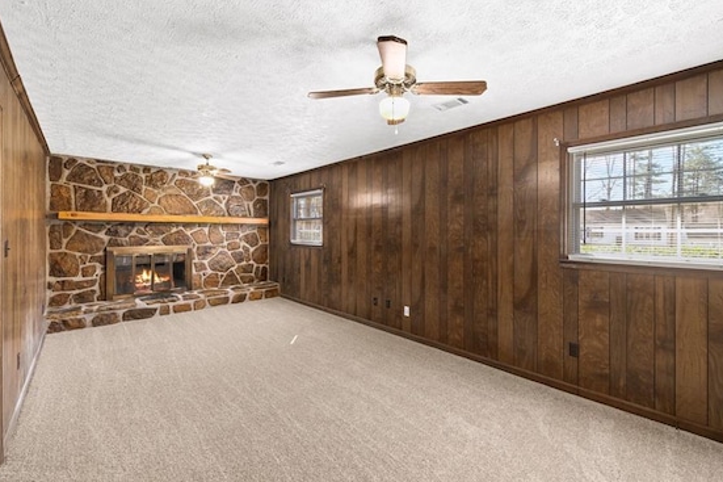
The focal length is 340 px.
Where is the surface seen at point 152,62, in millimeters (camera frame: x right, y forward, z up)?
(-1323, 2186, 1135)

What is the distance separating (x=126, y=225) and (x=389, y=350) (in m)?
4.53

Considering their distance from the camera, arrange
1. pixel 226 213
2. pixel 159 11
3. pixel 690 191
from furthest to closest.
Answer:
pixel 226 213 → pixel 690 191 → pixel 159 11

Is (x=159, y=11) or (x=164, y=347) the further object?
(x=164, y=347)

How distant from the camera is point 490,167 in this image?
3397mm

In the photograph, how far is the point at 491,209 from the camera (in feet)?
11.1

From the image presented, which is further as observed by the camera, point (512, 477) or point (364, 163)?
point (364, 163)

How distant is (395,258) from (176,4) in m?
3.38

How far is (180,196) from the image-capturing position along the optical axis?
5.91m

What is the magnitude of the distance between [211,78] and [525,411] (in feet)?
10.8

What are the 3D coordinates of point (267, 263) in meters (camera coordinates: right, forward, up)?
(-1.93, 7.10, -0.45)

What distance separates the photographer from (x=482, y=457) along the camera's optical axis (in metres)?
2.03

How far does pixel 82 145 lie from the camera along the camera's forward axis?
4263 millimetres

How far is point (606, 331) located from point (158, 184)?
6262 millimetres

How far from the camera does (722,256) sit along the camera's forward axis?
2.21m

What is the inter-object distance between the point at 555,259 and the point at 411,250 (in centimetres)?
167

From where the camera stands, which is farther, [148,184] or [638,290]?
[148,184]

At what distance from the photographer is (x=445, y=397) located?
2.78 metres

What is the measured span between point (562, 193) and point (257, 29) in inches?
102

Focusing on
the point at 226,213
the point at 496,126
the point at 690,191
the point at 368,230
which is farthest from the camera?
the point at 226,213

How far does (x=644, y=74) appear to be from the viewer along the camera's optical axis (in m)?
2.30

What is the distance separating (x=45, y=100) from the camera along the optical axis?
2.84 m

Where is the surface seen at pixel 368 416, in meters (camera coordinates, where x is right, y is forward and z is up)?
(0.05, 2.47, -1.25)
